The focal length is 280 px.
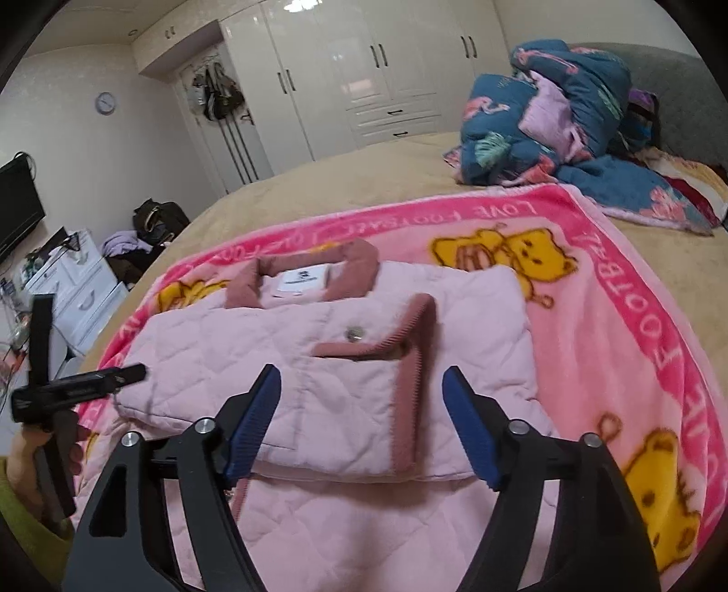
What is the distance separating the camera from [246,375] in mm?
223

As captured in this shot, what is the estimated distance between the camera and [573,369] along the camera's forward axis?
20.5 cm

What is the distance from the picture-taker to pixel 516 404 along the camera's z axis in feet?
0.552

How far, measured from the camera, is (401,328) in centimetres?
20.7

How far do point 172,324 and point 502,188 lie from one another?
2.185 ft

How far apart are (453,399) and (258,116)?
2644mm

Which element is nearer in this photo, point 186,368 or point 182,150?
point 186,368

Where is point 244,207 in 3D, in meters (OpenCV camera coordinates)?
(-0.485, -0.360, 1.026)

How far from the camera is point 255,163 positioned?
2.663 metres

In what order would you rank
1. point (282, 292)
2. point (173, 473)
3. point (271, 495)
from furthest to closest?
point (282, 292), point (271, 495), point (173, 473)

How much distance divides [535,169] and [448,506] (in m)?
0.657

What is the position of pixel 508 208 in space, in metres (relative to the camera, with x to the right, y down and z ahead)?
(0.283, -0.173, 0.478)

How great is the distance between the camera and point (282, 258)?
18.27 inches

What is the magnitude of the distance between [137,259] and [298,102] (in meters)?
1.757

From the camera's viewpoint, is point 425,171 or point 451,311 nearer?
point 451,311

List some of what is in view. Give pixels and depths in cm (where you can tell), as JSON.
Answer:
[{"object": "crumpled blue flamingo-print duvet", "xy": [560, 118], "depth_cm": 50.5}, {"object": "pink cartoon blanket", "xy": [629, 328]}, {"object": "pale pink quilted jacket", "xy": [319, 365], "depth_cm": 22.0}]

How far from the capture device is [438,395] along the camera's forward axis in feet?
0.626

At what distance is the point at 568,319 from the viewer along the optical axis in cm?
24.8
